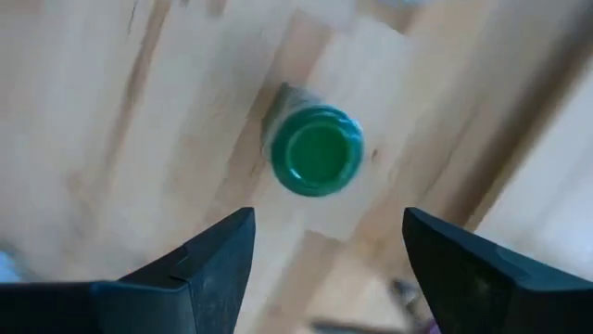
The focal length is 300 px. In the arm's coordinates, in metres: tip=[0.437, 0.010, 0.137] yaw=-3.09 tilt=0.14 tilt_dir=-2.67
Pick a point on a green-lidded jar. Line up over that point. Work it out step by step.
Green-lidded jar: at (311, 135)
Going straight down, the gripper lands at: (314, 184)
Offset right in the picture ≈ -0.002 m
Offset up in the picture ≈ 0.024 m
Picture right, in the arm's axes = (cos(yaw), sin(yaw)) = (cos(-3.09), sin(-3.09)) = (-0.999, -0.052)
Picture up, in the arm's axes = (-sin(yaw), cos(yaw)) = (0.052, -0.999)
Move = offset right × picture right + offset up × picture up = -0.002 × (-0.999, -0.052) + 0.024 × (0.052, -0.999) = (0.003, -0.024) m
Target = tip + move = (0.437, 0.010) + (0.003, -0.024) = (0.440, -0.014) m
Length of the move = √(0.003² + (-0.024)²) = 0.024 m
Already lined up (within 0.02 m)? 0.024 ≥ 0.02, so no
